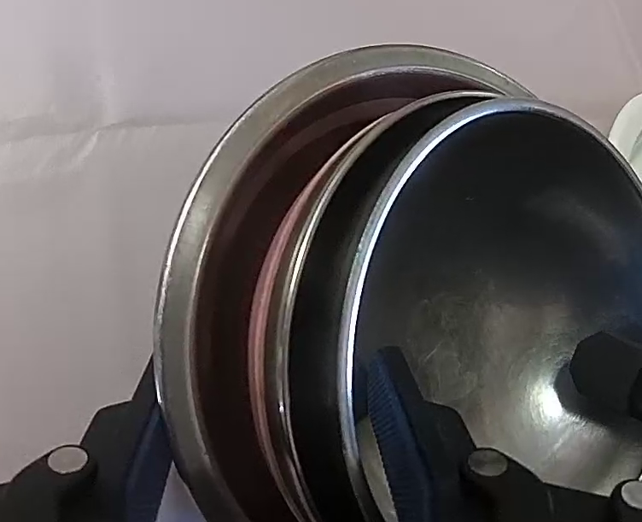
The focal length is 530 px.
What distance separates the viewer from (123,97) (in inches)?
5.92

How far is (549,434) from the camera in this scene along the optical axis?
0.14m

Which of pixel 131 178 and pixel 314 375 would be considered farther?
pixel 131 178

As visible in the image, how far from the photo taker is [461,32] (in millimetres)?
211

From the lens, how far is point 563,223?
135 millimetres

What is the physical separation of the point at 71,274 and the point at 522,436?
0.444ft

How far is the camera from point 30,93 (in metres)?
0.14

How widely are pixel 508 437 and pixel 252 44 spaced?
0.15 metres

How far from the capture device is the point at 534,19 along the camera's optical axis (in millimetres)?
235

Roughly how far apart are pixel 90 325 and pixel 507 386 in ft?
0.39

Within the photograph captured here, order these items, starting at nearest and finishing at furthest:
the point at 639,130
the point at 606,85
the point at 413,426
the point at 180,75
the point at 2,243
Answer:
1. the point at 413,426
2. the point at 2,243
3. the point at 180,75
4. the point at 639,130
5. the point at 606,85

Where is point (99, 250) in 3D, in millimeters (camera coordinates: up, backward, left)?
(2, -143, 64)

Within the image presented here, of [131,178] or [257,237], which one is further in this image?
[131,178]

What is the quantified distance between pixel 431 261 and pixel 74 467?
0.09m

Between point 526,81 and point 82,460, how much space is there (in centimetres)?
23.2

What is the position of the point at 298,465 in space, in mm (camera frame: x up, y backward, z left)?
(-38, -93, 4)

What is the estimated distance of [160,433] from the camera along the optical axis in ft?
0.31

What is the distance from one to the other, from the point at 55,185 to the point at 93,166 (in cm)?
1.3

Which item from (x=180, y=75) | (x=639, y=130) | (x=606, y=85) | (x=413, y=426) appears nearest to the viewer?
(x=413, y=426)

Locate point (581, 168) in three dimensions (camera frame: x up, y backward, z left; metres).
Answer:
(0.023, -0.126, -0.070)

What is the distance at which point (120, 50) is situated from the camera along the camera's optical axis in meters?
0.15

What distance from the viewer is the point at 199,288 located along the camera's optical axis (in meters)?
0.10

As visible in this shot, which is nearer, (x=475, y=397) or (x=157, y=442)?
(x=157, y=442)
